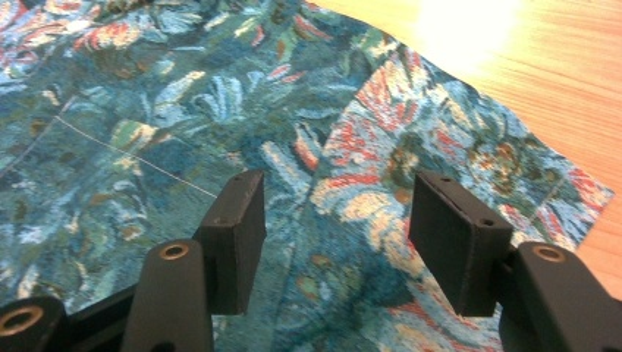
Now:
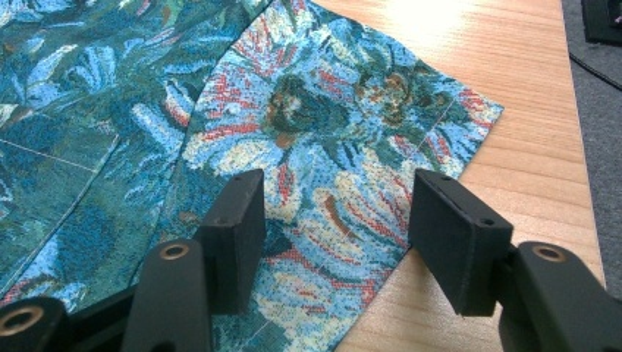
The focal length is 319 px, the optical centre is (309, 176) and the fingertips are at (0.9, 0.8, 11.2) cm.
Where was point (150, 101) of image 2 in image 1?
[280, 141]
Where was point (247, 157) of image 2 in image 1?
[370, 207]
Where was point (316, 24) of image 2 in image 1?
[431, 82]
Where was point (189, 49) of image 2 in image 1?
[320, 95]
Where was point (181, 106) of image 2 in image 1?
[310, 150]
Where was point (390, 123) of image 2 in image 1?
[501, 192]
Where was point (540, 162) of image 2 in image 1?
out of view
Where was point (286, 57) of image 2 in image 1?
[407, 114]
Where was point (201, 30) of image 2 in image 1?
[328, 76]
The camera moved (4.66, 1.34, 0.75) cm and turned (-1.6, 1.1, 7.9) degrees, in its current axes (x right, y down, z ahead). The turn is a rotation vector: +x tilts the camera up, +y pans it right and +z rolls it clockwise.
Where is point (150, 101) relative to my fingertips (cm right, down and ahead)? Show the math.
Same point in image 1: (280, 141)
Lens distortion: small
Corrected for the turn = (280, 141) rotated by (1.6, -1.1, -7.9) degrees = (269, 137)
Shift in x = 269 - 150 = 119 px
Pixels from centre = 269 - 309 = -40 px
Depth = (focal length × move right - pixels from centre × move ahead) / shift = (319 × 4.66 - (-40) × 0.75) / 119 = (1486.54 - (-30)) / 119 = 1516.54 / 119 = 12.7 cm
Right of the camera = (x - centre x) × depth / focal length = (150 - 309) × 12.7 / 319 = -6.3 cm
Down from the camera = (y - centre y) × depth / focal length = (101 - 176) × 12.7 / 319 = -3.0 cm
From the fingertips = (right, down, depth) - fingertips = (-6.3, -3.0, 12.7) - (0.9, 0.8, 11.2) = (-7.2, -3.8, 1.5) cm
Would closing now pinch that exact spot? no
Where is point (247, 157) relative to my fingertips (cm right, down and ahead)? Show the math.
Same point in image 1: (370, 207)
Lens distortion: small
Corrected for the turn = (370, 207) rotated by (1.6, -1.1, -7.9) degrees = (367, 190)
Shift in x = 367 - 247 = 120 px
Pixels from centre = 367 - 309 = 58 px
Depth = (focal length × move right - pixels from centre × move ahead) / shift = (319 × 4.66 - 58 × 0.75) / 120 = (1486.54 - 43.5) / 120 = 1443.04 / 120 = 12.0 cm
Right of the camera = (x - centre x) × depth / focal length = (247 - 309) × 12.0 / 319 = -2.3 cm
Down from the camera = (y - centre y) × depth / focal length = (157 - 176) × 12.0 / 319 = -0.7 cm
From the fingertips = (right, down, depth) - fingertips = (-2.3, -0.7, 12.0) - (0.9, 0.8, 11.2) = (-3.2, -1.5, 0.8) cm
Would closing now pinch that exact spot? maybe
